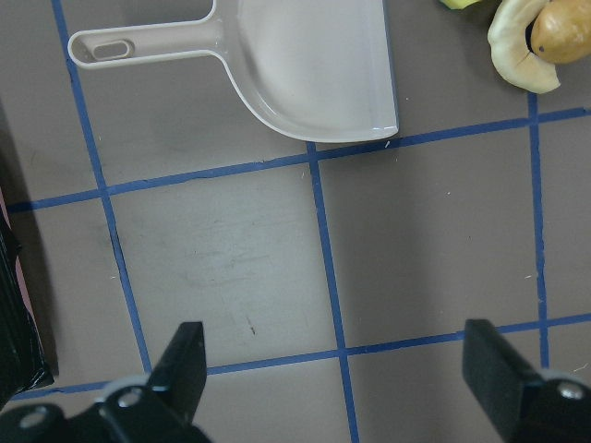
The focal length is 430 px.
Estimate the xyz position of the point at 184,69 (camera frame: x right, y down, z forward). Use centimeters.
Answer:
(-12.6, -16.0, 45.8)

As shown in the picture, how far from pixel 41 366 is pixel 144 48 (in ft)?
1.28

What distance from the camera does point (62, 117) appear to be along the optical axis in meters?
0.47

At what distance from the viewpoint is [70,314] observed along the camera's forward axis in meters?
0.52

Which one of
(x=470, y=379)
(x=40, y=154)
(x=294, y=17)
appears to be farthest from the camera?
(x=40, y=154)

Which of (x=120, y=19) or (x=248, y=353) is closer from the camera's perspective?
(x=120, y=19)

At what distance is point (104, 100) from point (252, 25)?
0.585 feet

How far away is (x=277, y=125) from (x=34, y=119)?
0.895ft

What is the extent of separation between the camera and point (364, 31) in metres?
0.44

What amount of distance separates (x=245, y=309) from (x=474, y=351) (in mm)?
402

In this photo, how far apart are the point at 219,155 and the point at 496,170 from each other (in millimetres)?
304

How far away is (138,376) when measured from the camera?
20.99 inches

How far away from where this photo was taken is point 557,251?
1.602ft

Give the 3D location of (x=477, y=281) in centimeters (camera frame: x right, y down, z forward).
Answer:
(20.2, 7.1, 49.8)

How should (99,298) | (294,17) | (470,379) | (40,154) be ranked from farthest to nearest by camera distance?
(99,298), (40,154), (294,17), (470,379)

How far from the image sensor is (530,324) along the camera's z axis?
19.97 inches

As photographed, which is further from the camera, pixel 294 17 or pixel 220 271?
pixel 220 271

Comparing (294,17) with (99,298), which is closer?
(294,17)

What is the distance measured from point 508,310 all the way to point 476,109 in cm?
23.5

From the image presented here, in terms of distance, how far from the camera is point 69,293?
51.2 centimetres

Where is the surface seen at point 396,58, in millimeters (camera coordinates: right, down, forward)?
(98, -169, 451)

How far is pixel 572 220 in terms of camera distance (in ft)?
1.58

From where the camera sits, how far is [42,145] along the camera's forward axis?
0.48 meters
